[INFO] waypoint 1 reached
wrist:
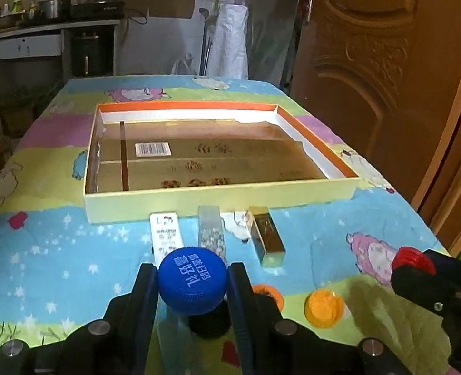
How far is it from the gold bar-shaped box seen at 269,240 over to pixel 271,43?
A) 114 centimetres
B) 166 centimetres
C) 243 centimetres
B) 166 centimetres
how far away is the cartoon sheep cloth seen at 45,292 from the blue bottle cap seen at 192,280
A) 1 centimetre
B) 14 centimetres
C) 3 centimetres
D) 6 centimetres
B) 14 centimetres
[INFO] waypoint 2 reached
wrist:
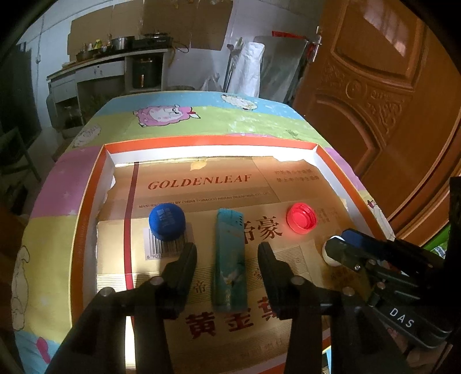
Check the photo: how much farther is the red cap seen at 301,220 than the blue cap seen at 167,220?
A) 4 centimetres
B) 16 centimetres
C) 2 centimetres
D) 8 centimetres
A) 4 centimetres
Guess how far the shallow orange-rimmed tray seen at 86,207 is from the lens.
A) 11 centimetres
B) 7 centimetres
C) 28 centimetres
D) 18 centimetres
A) 11 centimetres
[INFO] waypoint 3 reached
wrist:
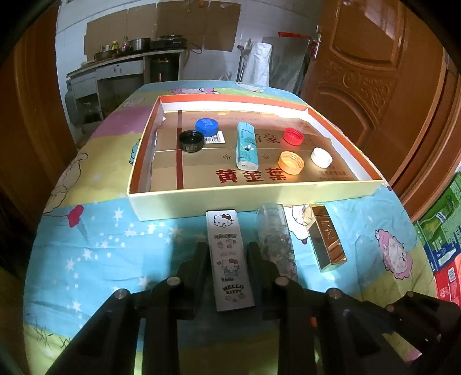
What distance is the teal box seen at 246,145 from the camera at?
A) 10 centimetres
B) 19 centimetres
B) 19 centimetres
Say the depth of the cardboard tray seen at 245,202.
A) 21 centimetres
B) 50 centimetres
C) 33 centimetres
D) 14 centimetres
D) 14 centimetres
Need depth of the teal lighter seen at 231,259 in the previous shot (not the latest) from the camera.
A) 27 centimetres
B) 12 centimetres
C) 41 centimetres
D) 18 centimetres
B) 12 centimetres
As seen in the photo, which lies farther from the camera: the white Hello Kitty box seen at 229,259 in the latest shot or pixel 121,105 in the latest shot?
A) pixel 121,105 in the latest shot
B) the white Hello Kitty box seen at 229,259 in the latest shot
A) pixel 121,105 in the latest shot
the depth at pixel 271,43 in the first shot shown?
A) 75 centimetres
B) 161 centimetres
B) 161 centimetres
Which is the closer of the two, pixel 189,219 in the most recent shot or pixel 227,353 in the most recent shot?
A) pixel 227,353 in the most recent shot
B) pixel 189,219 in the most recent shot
A) pixel 227,353 in the most recent shot
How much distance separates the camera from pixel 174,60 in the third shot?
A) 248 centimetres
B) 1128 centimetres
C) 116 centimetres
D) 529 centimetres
C) 116 centimetres
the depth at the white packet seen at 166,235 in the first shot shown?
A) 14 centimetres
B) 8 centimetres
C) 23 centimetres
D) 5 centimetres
C) 23 centimetres
